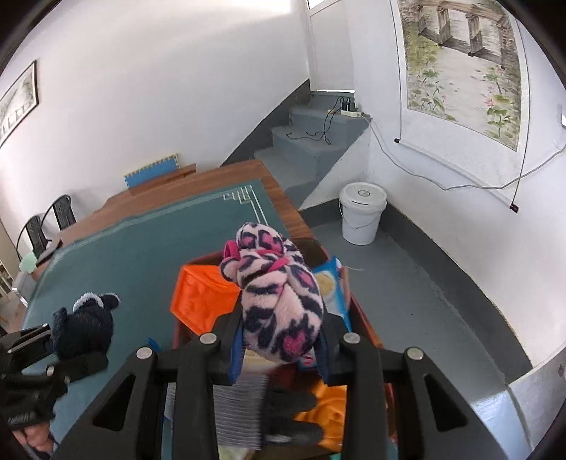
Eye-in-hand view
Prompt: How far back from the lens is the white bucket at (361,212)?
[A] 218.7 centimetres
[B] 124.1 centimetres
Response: [B]

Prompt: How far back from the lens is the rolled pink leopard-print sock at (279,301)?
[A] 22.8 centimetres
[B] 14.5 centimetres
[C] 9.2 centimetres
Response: [C]

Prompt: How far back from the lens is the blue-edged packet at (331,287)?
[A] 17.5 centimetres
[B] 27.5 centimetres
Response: [A]

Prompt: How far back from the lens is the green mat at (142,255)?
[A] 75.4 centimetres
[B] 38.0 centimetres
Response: [B]

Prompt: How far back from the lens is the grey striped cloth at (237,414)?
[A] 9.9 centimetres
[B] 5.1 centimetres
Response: [A]

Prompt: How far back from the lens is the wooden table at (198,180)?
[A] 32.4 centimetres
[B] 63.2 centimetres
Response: [B]

